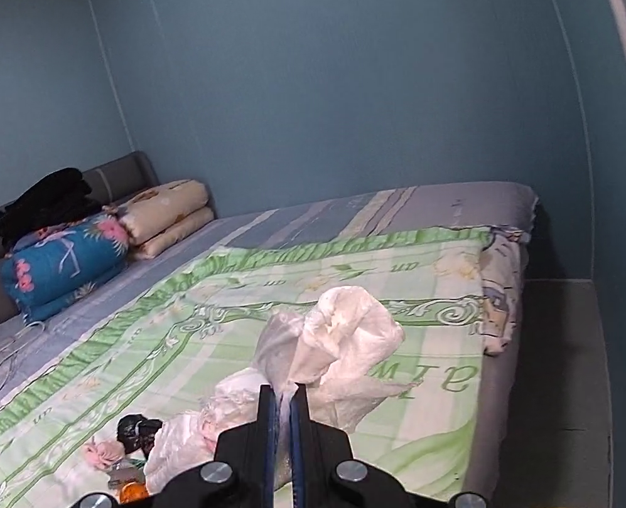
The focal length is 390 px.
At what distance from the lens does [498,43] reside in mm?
1264

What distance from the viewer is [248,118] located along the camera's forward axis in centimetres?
202.8

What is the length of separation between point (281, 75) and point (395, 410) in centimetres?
176.6

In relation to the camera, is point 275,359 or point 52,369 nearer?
point 275,359

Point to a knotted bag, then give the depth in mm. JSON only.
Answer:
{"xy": [329, 347], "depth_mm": 127}

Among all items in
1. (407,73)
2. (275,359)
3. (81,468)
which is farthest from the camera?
(407,73)

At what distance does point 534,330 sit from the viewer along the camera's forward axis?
1264mm

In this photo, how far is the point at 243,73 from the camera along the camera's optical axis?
1.915 metres

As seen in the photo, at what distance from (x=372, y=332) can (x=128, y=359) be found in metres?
0.918

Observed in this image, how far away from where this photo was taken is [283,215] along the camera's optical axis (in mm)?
1934

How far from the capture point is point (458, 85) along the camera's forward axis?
4.706ft

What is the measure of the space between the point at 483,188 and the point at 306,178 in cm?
93.3

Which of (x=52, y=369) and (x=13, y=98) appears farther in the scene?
(x=13, y=98)

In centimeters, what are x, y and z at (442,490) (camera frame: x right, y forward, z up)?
(15.4, 36.1, -26.2)

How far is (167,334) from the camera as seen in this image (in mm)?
924

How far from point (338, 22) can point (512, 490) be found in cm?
187.1

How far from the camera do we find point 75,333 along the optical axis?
118.3 centimetres

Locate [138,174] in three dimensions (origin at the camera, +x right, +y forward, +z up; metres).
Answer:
(-1.229, 2.526, 0.600)
